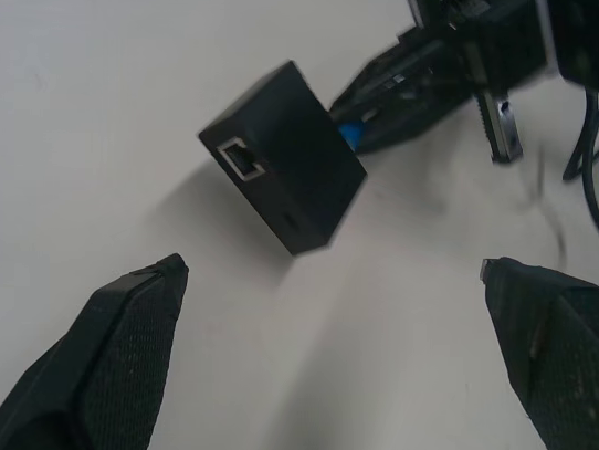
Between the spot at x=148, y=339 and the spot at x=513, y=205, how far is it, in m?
0.28 meters
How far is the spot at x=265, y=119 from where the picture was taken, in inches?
6 inches
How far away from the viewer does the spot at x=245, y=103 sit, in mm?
155 millimeters
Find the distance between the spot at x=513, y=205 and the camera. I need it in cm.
30 centimeters
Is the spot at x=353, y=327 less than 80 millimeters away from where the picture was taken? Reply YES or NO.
NO
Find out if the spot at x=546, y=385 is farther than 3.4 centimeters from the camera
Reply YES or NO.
YES
